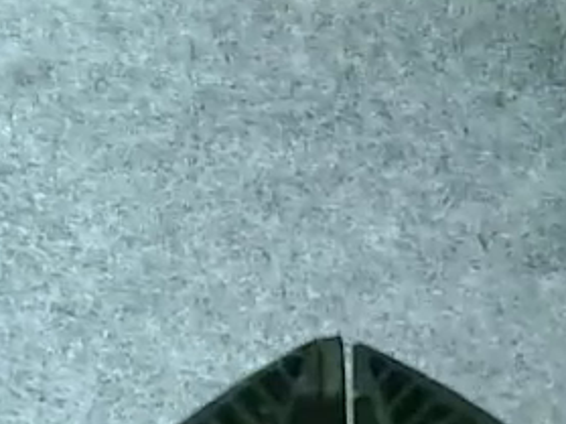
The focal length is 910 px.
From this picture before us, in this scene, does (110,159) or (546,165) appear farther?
(110,159)

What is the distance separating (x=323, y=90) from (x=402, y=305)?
0.224 feet

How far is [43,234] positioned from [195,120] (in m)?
0.067

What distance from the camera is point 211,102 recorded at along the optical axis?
286mm

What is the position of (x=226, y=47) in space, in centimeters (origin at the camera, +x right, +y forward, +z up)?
(-1.7, 28.2, 5.0)

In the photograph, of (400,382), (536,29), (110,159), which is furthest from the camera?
(110,159)

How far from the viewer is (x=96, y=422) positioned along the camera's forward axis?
0.314m

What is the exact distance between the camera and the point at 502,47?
25.2 centimetres

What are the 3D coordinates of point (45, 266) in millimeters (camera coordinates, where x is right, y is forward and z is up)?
(-77, 314, -18)

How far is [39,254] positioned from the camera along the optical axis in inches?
12.37

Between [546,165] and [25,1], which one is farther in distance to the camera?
[25,1]

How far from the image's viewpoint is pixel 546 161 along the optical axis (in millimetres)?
251

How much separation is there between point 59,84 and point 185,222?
6.0cm

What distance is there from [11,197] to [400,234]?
13.2cm

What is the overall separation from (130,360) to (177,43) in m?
0.103

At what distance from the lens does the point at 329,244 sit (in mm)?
277

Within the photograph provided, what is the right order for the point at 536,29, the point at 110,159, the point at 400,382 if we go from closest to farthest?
the point at 400,382, the point at 536,29, the point at 110,159

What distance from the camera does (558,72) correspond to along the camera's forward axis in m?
0.247

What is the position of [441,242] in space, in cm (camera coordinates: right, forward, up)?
(4.6, 26.5, -0.9)

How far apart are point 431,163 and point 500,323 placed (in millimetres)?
51

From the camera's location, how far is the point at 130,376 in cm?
30.8

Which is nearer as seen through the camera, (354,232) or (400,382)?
(400,382)

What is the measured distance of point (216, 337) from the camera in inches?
11.61
